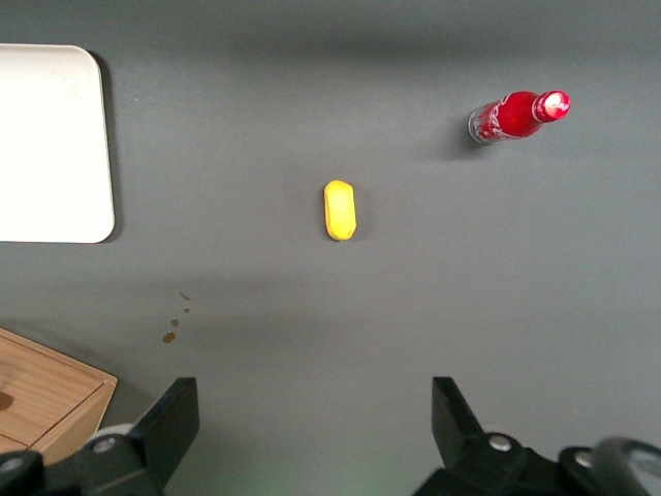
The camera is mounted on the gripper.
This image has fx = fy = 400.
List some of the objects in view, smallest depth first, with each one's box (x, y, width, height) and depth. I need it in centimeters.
red bottle: [468, 91, 102, 53], 41.8 cm
wooden box: [0, 328, 117, 136], 52.8 cm
yellow block: [324, 180, 32, 61], 52.9 cm
white tray: [0, 44, 115, 199], 56.6 cm

